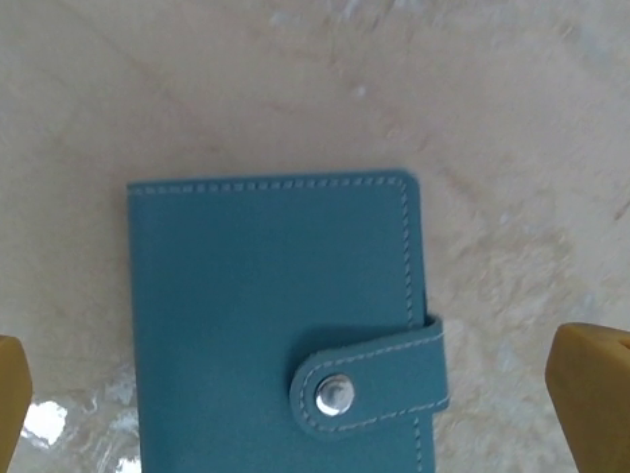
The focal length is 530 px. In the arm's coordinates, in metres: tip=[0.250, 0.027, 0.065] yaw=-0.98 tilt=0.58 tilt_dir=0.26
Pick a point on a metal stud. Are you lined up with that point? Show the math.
Metal stud: at (334, 394)
Where the gripper would land: (250, 311)
Error right in the picture ≈ 0.020 m
Error up in the picture ≈ -0.021 m
Picture right, in the arm's axes = (cos(yaw), sin(yaw)) = (cos(-0.98), sin(-0.98)) = (0.557, -0.830)
Picture up, in the arm's axes = (-sin(yaw), cos(yaw)) = (0.830, 0.557)
Move = error right × picture right + error up × picture up = 0.020 × (0.557, -0.830) + (-0.021) × (0.830, 0.557) = (-0.006, -0.028) m
New position = tip + move = (0.250, 0.027) + (-0.006, -0.028) = (0.244, -0.001) m
Length of the move = √((-0.006)² + (-0.028)²) = 0.029 m
Lined up (within 0.02 m)? 0.029 ≥ 0.02, so no
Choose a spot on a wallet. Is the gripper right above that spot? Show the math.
Wallet: at (269, 299)
Where the gripper would land: (250, 311)
Error right in the picture ≈ 0.005 m
Error up in the picture ≈ 0.002 m
Picture right, in the arm's axes = (cos(yaw), sin(yaw)) = (cos(-0.98), sin(-0.98)) = (0.557, -0.830)
Picture up, in the arm's axes = (-sin(yaw), cos(yaw)) = (0.830, 0.557)
Move = error right × picture right + error up × picture up = 0.005 × (0.557, -0.830) + 0.002 × (0.830, 0.557) = (0.004, -0.003) m
New position = tip + move = (0.250, 0.027) + (0.004, -0.003) = (0.254, 0.024) m
Length of the move = √(0.004² + (-0.003)²) = 0.005 m
Lined up (within 0.02 m)? 0.005 < 0.02, so yes
